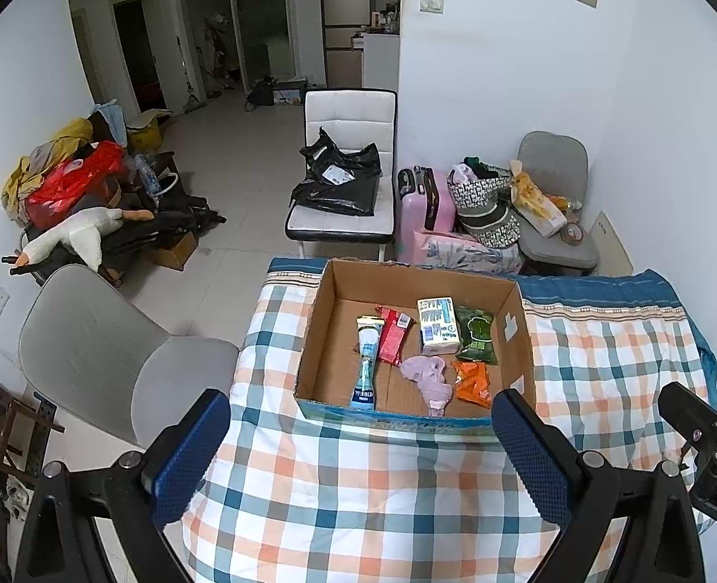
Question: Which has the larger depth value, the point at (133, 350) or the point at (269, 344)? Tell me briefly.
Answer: The point at (133, 350).

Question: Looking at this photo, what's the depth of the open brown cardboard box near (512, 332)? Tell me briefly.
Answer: Close to 50.1 centimetres.

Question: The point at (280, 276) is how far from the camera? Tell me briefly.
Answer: Roughly 65.8 centimetres.

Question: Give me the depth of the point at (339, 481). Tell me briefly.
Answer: Roughly 39.8 centimetres from the viewpoint.

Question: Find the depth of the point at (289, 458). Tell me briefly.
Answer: Around 42.5 centimetres.

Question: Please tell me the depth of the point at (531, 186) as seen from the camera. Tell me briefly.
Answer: Maybe 118.2 centimetres.

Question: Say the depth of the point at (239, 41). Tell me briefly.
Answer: Roughly 300.0 centimetres from the viewpoint.

